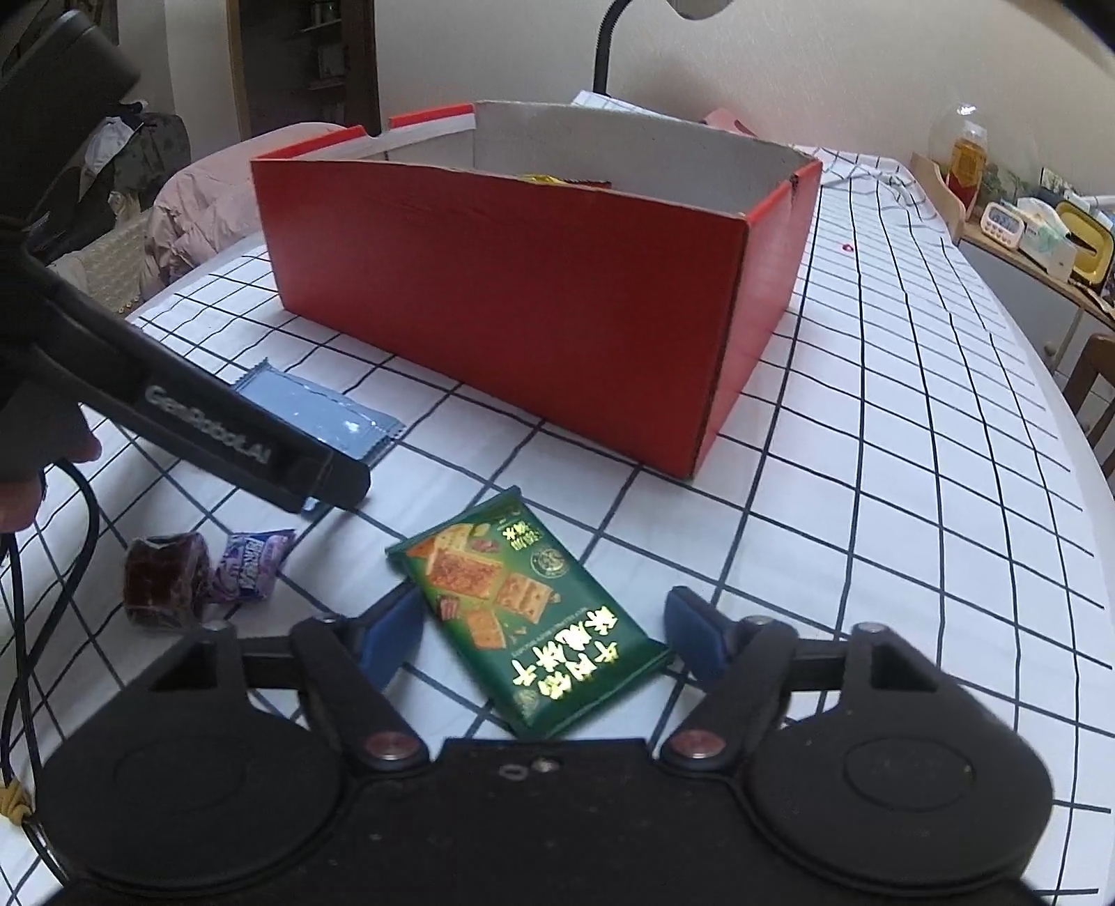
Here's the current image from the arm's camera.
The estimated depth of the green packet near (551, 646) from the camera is 14.2 cm.
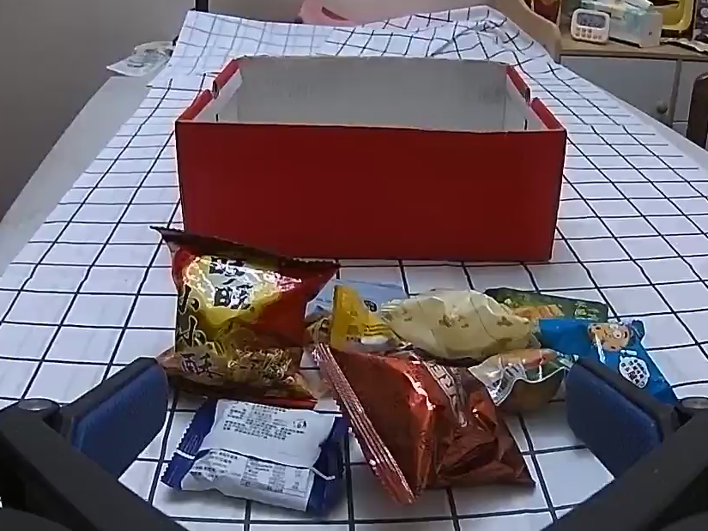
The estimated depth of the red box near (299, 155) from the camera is 44.5 cm.
